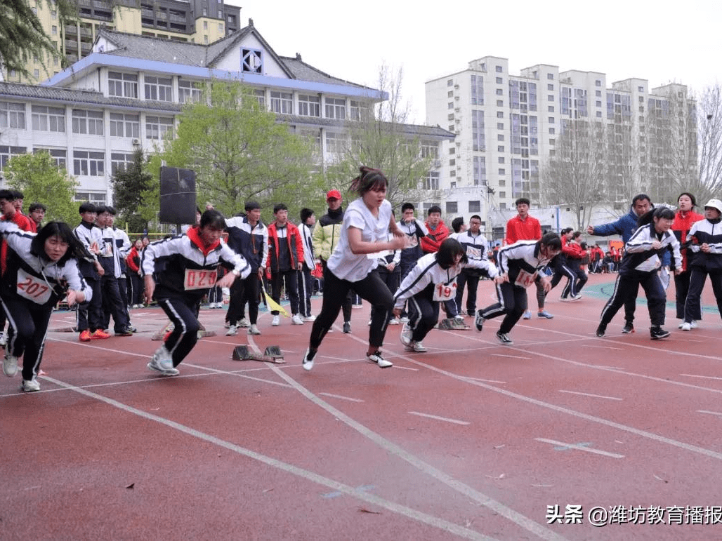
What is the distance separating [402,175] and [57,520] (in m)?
32.6

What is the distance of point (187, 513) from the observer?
372 centimetres

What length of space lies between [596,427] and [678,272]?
6185 millimetres

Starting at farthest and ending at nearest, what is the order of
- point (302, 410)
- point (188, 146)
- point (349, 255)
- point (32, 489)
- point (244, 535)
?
point (188, 146), point (349, 255), point (302, 410), point (32, 489), point (244, 535)

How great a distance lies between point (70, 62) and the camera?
761 cm

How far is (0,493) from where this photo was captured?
405 centimetres

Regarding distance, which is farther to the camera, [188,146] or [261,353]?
[188,146]

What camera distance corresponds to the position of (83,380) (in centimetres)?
756

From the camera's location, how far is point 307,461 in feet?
15.0

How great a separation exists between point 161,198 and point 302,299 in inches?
123

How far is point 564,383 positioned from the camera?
7.08 meters

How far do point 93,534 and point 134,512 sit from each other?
11.1 inches

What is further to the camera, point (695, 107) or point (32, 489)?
point (695, 107)

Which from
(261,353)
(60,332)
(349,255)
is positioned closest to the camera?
(349,255)

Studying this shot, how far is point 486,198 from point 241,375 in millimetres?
69444

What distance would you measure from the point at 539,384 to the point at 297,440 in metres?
2.87

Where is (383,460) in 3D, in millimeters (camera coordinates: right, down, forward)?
(133, 1146, 4582)

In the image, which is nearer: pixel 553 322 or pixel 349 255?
pixel 349 255

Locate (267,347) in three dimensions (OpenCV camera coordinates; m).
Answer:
(-1.11, 0.92, 9.02)

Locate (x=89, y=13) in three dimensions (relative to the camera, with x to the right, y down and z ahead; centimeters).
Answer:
(-324, -307, 908)

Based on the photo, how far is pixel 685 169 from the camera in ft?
168

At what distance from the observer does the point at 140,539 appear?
3.43m

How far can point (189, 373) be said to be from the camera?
7869 mm
